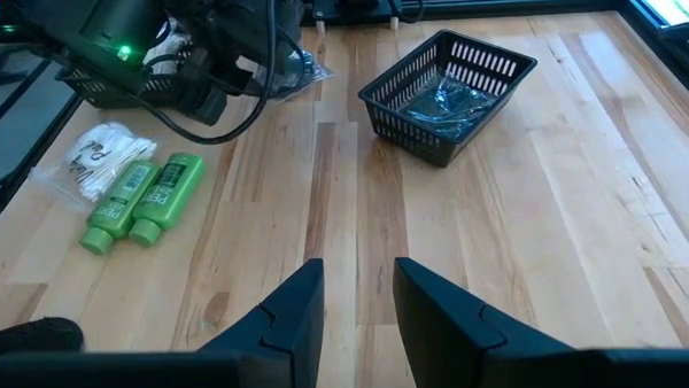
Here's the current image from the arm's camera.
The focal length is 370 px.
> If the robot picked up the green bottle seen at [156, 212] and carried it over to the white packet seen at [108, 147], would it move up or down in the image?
up
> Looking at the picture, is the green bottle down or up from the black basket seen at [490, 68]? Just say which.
down
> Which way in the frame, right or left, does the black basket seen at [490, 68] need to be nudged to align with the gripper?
left
